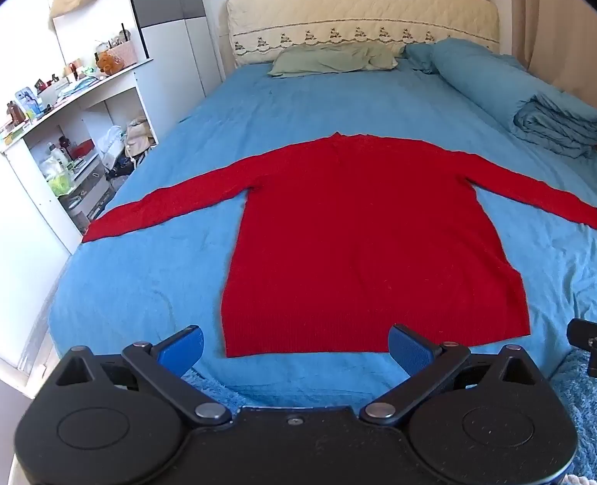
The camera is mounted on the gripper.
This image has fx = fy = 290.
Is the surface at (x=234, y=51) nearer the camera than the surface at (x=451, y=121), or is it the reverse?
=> The surface at (x=451, y=121).
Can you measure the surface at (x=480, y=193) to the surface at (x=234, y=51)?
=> 175.4 centimetres.
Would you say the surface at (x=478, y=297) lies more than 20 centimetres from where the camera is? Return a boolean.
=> True
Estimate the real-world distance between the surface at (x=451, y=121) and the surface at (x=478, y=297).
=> 64.4 centimetres.
